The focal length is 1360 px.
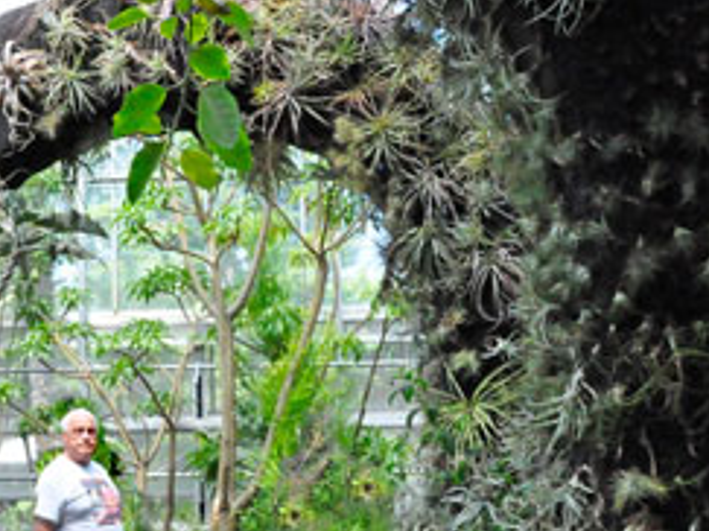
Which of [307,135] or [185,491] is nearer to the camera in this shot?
[307,135]

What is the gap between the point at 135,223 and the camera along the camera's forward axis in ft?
25.0

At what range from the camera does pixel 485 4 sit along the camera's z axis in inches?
96.1

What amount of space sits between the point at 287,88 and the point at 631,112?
241cm

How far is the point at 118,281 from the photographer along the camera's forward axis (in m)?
10.5

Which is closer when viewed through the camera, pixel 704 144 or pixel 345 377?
pixel 704 144

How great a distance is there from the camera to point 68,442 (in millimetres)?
5996

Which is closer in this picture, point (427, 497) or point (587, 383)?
point (587, 383)

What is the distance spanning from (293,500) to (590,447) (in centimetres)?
510

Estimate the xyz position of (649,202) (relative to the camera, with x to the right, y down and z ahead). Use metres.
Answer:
(0.49, -0.10, 2.34)

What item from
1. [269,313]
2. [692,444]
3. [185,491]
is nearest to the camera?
[692,444]

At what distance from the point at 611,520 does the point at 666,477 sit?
12cm

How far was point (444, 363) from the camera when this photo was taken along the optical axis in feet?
14.1

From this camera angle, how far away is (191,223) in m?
8.73

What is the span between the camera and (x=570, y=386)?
2383mm

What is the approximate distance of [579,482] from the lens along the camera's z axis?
238cm

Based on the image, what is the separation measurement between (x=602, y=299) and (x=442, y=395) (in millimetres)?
1931

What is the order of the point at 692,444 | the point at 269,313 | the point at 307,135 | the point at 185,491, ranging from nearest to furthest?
the point at 692,444 < the point at 307,135 < the point at 269,313 < the point at 185,491

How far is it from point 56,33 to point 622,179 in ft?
9.20

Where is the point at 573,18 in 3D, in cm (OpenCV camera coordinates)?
(36, -41, 235)

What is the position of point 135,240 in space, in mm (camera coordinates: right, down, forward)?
(-1308, -149, 8048)

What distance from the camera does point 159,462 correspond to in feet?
32.4

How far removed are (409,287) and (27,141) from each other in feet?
4.68
